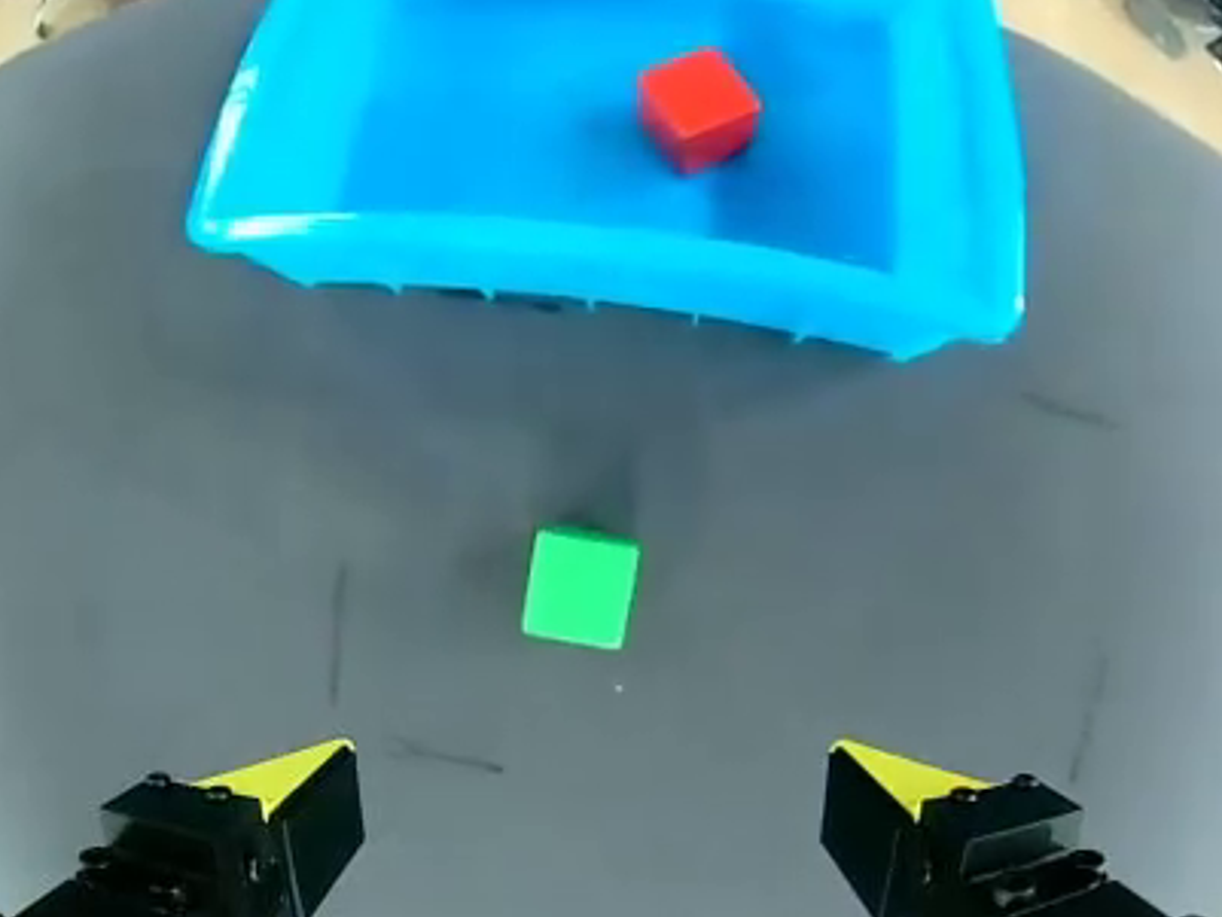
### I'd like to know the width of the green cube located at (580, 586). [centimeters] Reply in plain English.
About 3 cm, judging by the image.

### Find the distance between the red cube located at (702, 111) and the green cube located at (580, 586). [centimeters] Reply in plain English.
About 15 cm, straight-line.

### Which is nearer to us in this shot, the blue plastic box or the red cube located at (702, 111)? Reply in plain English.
The red cube is nearer the lens.

